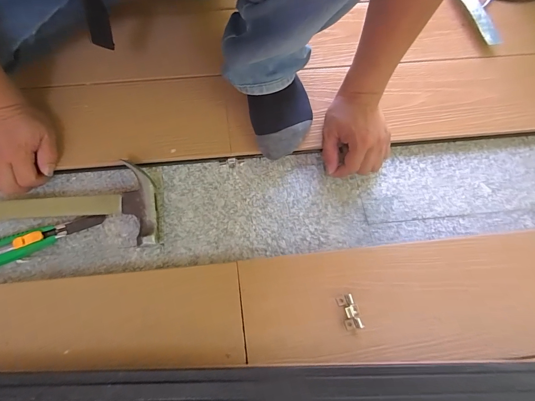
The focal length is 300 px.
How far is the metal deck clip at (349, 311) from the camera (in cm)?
38.0
